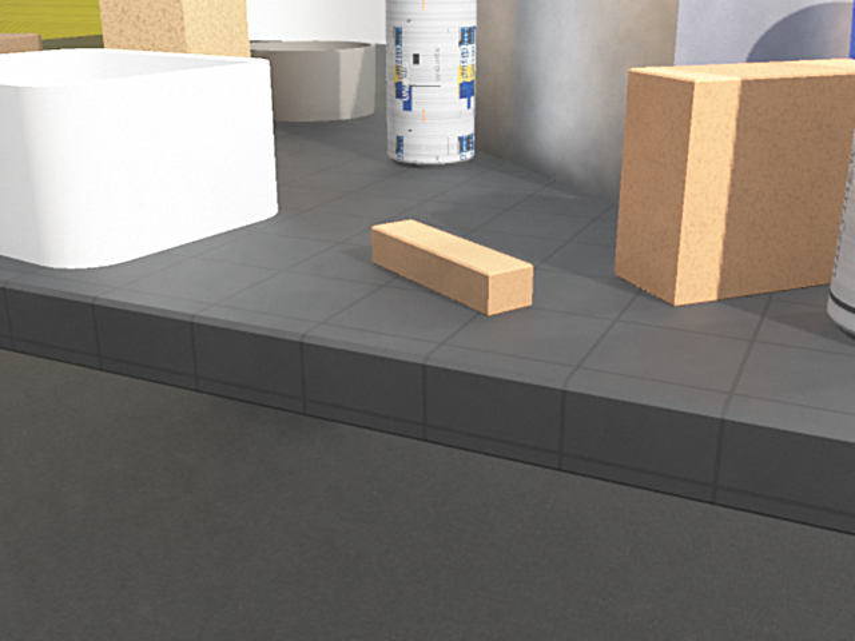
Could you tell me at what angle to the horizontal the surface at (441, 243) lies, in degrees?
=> 0
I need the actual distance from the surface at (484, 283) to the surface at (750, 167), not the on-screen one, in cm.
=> 10.0
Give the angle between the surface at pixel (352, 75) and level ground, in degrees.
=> 88
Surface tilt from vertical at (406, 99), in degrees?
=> 0
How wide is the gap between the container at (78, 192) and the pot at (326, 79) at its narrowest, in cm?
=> 22.5
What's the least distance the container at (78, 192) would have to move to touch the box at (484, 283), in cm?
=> 8.7
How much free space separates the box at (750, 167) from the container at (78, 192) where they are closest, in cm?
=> 17.5
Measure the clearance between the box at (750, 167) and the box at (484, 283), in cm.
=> 4.6
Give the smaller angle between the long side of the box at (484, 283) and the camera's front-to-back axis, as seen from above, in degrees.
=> 34
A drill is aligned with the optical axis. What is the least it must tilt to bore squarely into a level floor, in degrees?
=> 70
